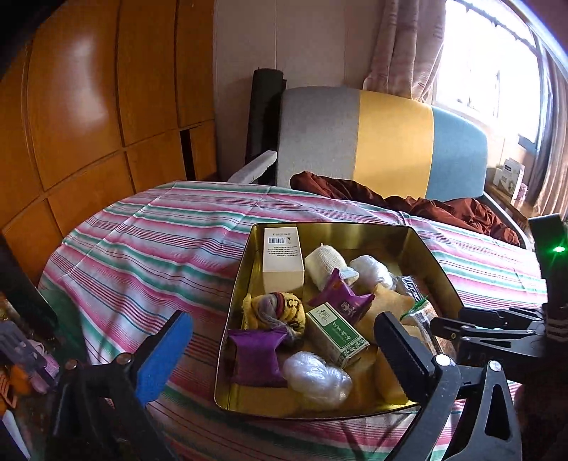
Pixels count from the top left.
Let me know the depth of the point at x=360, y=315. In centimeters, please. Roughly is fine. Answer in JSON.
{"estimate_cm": 22}

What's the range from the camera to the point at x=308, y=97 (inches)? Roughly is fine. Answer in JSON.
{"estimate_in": 33}

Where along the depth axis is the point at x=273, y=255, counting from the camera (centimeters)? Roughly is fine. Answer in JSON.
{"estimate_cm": 28}

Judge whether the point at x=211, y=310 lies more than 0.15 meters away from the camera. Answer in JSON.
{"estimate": true}

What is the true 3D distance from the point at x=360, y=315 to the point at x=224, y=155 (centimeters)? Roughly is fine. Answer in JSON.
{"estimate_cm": 140}

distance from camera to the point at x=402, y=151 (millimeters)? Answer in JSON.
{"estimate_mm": 816}

